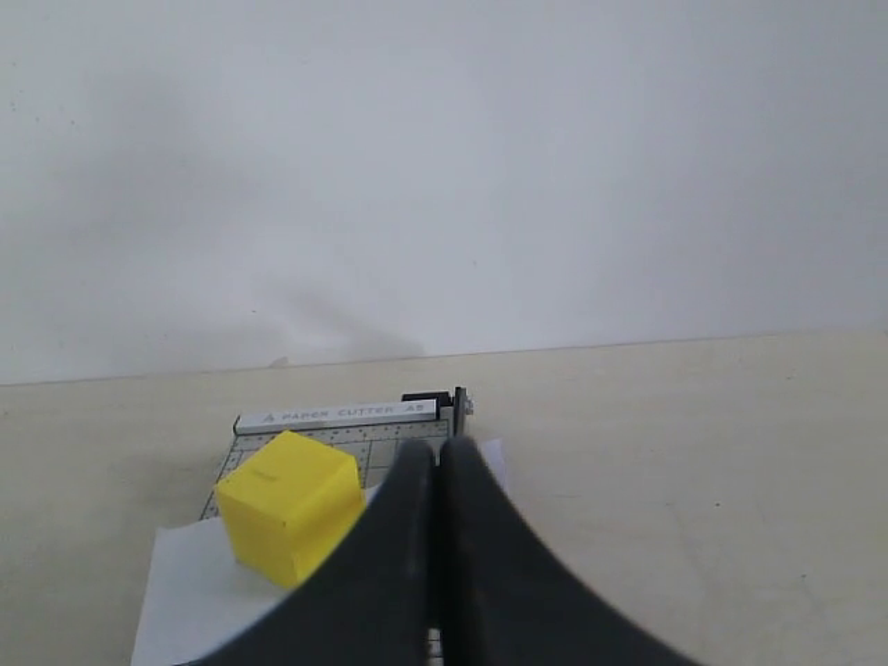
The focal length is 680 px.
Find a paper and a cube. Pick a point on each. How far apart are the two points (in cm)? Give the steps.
Paper: pixel (204, 597), depth ≈ 41.6 cm
Cube: pixel (292, 502), depth ≈ 39.5 cm
Gap across the image ≈ 8.4 cm
Depth gap = 41.6 − 39.5 = 2.1 cm
Straight-line distance = √(gap across the image² + depth gap²) = √(8.4² + 2.1²) = 8.7 cm
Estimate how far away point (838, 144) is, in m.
0.575
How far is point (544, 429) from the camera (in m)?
0.579
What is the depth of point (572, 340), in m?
0.682
